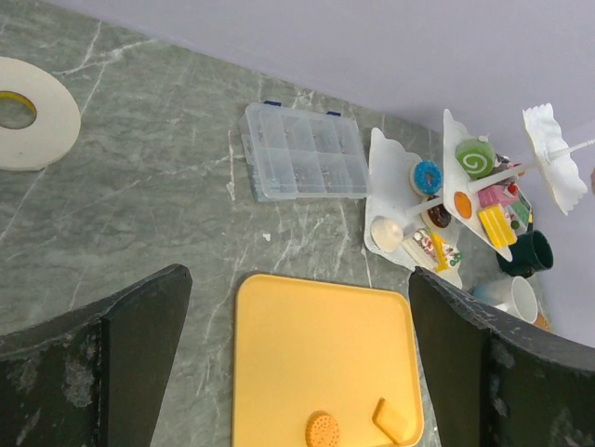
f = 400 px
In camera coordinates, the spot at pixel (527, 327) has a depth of 0.088 meters.
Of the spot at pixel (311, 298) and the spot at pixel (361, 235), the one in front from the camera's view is the spot at pixel (311, 298).
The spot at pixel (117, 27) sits 0.516 meters from the camera.
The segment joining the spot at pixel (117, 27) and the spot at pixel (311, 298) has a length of 0.432 meters.
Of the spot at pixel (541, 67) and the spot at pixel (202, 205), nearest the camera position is the spot at pixel (202, 205).
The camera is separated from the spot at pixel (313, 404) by 0.501 meters.
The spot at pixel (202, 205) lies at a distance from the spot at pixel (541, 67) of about 0.660 meters.
